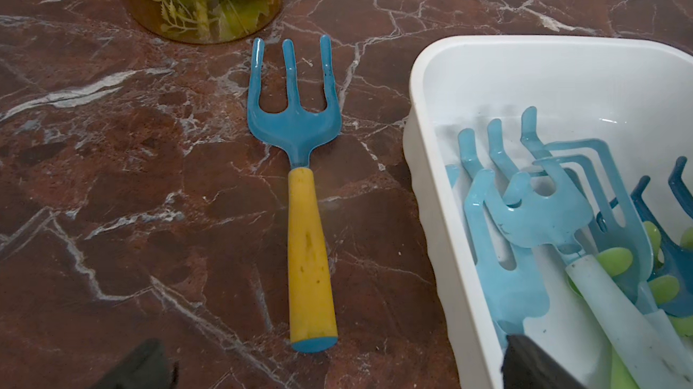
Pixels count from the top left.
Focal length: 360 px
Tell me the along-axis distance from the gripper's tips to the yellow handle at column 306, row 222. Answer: About 11.2 cm
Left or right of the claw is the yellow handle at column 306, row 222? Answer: Left
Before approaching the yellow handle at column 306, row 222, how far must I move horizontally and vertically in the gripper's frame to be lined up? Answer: Left: 1.7 cm, down: 4.5 cm
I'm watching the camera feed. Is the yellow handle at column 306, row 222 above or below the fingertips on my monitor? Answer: Above
